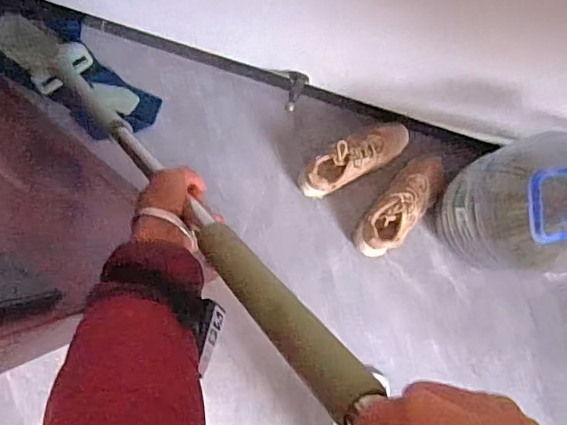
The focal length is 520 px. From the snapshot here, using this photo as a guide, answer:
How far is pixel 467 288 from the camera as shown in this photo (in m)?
1.159

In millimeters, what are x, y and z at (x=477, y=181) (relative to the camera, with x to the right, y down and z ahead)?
(328, -53, 923)

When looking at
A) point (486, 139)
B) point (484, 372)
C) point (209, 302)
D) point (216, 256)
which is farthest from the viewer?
point (484, 372)

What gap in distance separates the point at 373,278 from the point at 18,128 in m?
0.951

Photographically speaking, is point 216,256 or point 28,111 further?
point 28,111

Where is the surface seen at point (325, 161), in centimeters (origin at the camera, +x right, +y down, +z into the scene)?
(8.5, -10.6, 108.4)

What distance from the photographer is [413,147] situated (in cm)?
111.7

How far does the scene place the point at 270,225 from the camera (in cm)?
119.8

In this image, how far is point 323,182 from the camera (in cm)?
108.9

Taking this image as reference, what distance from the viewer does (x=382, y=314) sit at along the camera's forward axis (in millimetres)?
1169

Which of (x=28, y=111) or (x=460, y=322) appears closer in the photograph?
(x=460, y=322)

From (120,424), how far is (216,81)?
0.963 metres

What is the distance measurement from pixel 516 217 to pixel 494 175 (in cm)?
8.2

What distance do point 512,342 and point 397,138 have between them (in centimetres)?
49.8

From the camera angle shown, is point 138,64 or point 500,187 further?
point 138,64

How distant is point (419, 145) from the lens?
3.646 feet

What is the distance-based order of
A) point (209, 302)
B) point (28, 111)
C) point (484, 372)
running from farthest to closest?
point (28, 111), point (484, 372), point (209, 302)

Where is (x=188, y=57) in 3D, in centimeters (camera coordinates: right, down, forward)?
(-21.8, -35.4, 117.5)

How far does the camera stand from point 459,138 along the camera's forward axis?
1110mm

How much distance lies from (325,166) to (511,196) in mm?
367

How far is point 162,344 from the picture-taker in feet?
1.205

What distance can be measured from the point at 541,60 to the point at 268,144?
1.770ft

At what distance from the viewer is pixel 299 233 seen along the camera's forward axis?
3.886 feet
